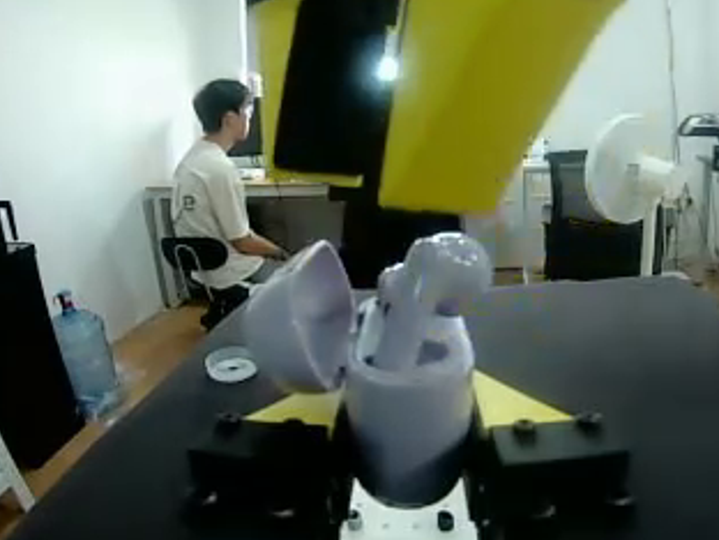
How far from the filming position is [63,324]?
1.550 m

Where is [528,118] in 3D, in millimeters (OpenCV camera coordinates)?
(22, -19, 58)

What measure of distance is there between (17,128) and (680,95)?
3.422m

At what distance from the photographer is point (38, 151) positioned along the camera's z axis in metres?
1.693

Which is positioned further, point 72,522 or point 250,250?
point 250,250

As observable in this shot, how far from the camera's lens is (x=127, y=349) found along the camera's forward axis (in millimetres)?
2128

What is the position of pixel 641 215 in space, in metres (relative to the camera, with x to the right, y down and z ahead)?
(0.847, -0.140, 1.281)

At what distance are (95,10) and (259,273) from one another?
1515 millimetres

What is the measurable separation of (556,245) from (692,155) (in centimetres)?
117.9

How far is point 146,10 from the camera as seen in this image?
2.195 meters

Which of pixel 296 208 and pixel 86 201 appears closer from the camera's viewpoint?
pixel 86 201

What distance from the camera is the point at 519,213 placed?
2593 millimetres

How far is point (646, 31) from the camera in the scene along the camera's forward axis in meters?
2.211

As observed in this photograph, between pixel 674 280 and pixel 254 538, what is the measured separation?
75.3 centimetres

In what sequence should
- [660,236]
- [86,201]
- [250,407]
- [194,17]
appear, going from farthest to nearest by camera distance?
1. [194,17]
2. [86,201]
3. [660,236]
4. [250,407]

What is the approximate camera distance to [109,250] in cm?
216.8

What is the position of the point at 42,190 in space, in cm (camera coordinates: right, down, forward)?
(-136.8, -27.8, 174.3)

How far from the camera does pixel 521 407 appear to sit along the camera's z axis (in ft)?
0.300

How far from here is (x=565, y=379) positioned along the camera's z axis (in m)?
0.450

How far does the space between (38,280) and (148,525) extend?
139.8 cm

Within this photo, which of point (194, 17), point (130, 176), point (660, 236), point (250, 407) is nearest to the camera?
point (250, 407)

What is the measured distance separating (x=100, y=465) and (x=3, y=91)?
182.6 centimetres
